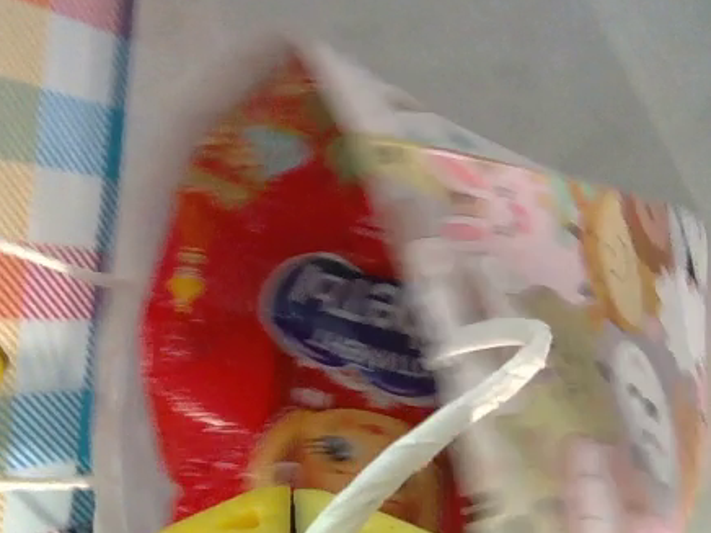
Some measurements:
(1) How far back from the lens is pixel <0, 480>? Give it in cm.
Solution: about 67.8 cm
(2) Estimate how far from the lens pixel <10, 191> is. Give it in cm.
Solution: about 66.7 cm
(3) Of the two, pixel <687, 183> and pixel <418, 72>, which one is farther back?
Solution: pixel <418, 72>
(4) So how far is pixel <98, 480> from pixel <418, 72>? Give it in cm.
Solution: about 56.4 cm
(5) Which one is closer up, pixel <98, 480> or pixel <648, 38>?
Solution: pixel <648, 38>
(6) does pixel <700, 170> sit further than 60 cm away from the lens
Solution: no
